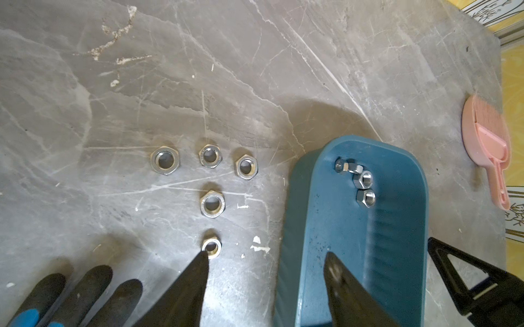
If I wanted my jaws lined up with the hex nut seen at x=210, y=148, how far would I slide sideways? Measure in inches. 2.1 left
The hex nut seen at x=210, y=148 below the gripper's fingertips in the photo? no
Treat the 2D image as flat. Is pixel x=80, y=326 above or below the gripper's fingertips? below
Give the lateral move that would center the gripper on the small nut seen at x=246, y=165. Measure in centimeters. 1.8 left
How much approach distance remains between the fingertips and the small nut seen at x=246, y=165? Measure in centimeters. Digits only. 11.7
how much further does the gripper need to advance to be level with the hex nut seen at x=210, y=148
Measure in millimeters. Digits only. 106
